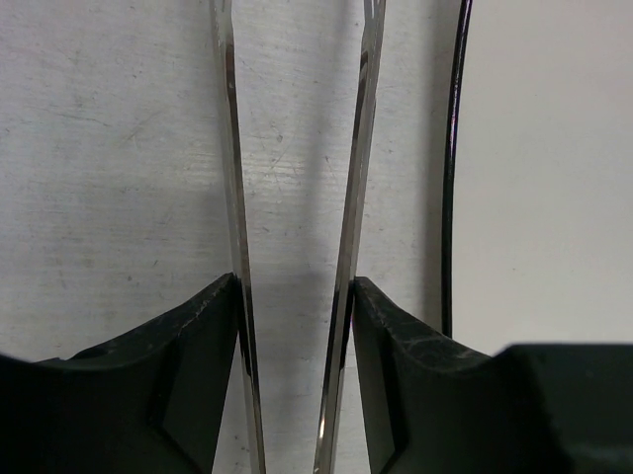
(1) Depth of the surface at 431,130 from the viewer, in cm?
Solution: Approximately 17.6 cm
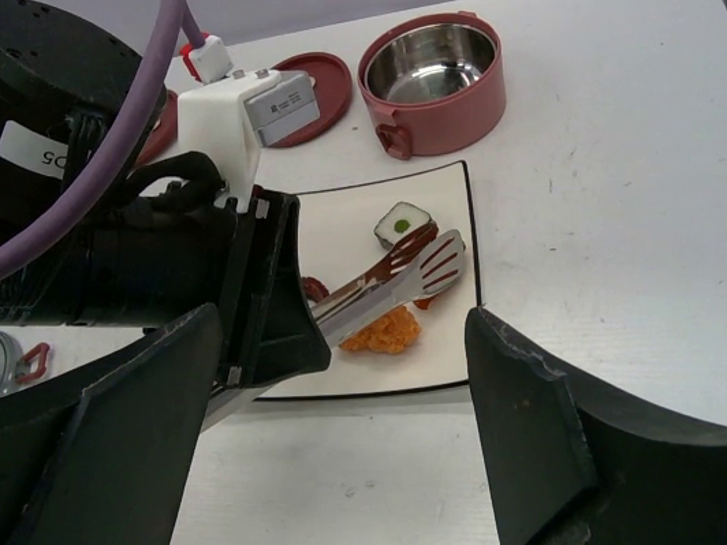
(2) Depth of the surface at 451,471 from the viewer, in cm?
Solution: Approximately 37.4 cm
